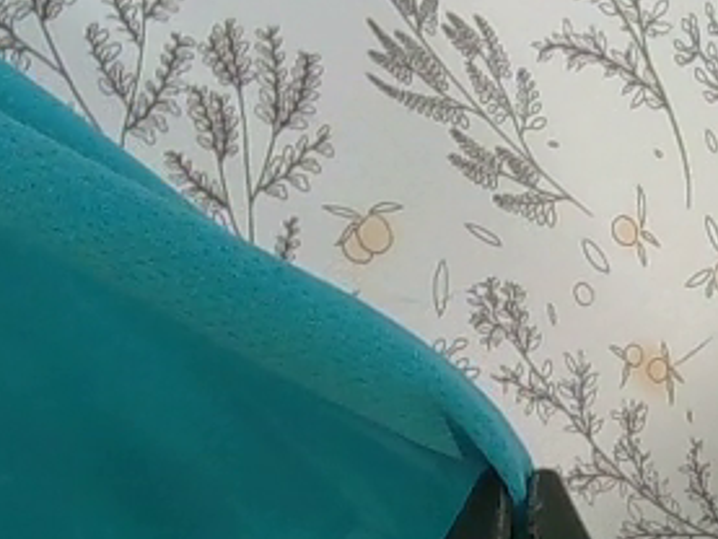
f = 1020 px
the depth at point (465, 304) in inches? A rough figure will do.
10 inches

What's the distance from my viewpoint to point (255, 149) in inches? A rough figure will do.
10 inches

Verify: point (664, 71) has smaller depth from the camera than point (24, 527).
no

Estimate depth: point (447, 180). (in inches) A rough figure will do.
10 inches

depth of point (672, 60)
(in inches) A rough figure will do.
11 inches

I'd like the distance from the camera to point (47, 449). (in inches) A rough figure will do.
8 inches

